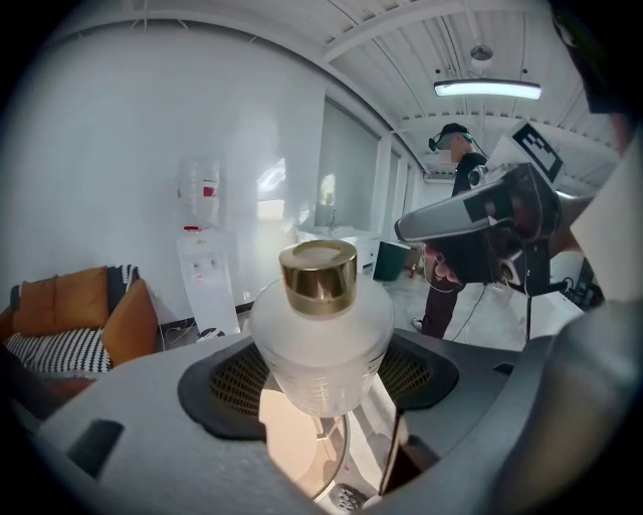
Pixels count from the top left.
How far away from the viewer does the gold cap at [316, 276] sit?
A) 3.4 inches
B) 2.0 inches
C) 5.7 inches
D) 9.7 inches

B

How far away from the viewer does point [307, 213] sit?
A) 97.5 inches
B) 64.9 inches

B

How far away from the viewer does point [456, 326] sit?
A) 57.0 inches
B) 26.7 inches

A

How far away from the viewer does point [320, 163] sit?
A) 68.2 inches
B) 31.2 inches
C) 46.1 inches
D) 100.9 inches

A

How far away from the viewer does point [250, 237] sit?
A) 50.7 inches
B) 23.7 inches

A

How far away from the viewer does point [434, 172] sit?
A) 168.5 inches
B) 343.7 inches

A

